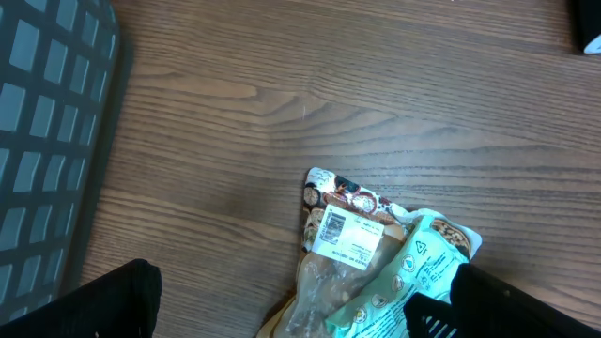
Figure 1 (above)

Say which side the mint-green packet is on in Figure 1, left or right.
right
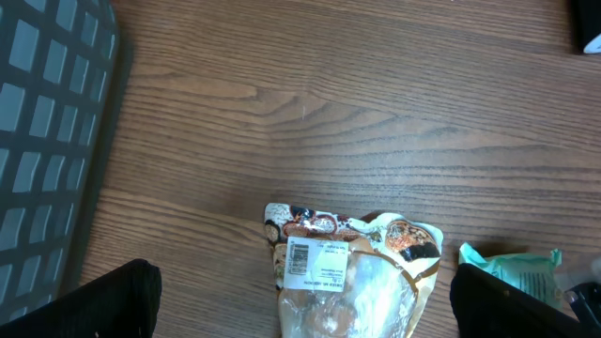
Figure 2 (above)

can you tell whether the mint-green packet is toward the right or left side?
right
